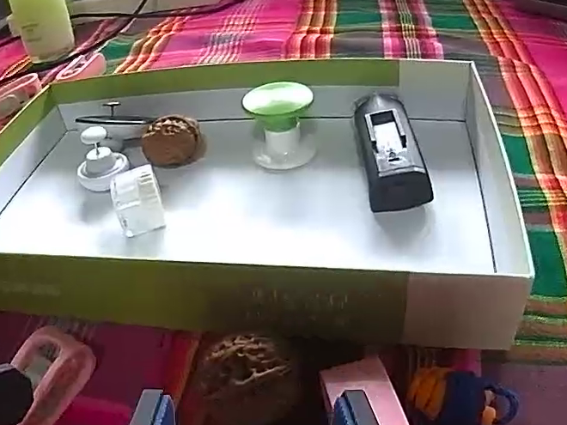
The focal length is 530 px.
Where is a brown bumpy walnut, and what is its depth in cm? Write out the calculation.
Pixel: (253, 368)
Edge pixels: (196, 389), (300, 373)
Apparent size = √((300 - 196)² + (389 - 373)²) = 105 px
Actual size ≈ 3.0 cm
Distance from the camera = focal length · actual size / apparent size = 530 · 3.0 / 105 = 15.1 cm
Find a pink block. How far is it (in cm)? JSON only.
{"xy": [388, 403], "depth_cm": 13.2}
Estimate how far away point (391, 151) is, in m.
0.207
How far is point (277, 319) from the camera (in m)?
0.169
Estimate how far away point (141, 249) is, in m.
0.220
